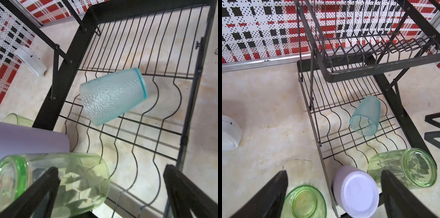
Guess how far the surface at (x=248, y=125) is from the lens.
1. 67 cm
2. 126 cm
3. 35 cm

3

Guess how far the surface at (x=404, y=115) is from the lens.
1. 9 cm
2. 19 cm
3. 38 cm

3

Guess how far the surface at (x=301, y=111) is from the lens.
1. 153 cm
2. 78 cm
3. 39 cm
4. 20 cm

3

Guess how far the surface at (x=324, y=165) is from the lens.
1. 33 cm
2. 12 cm
3. 7 cm
4. 20 cm

1

Guess how far the surface at (x=244, y=99) is from the lens.
1. 38 cm
2. 19 cm
3. 27 cm

1

Guess how far the surface at (x=255, y=24) is from the lens.
1. 38 cm
2. 18 cm
3. 26 cm

1

How far into the scene is the surface at (x=405, y=83), counting from the camera?
1. 33 cm
2. 52 cm

2

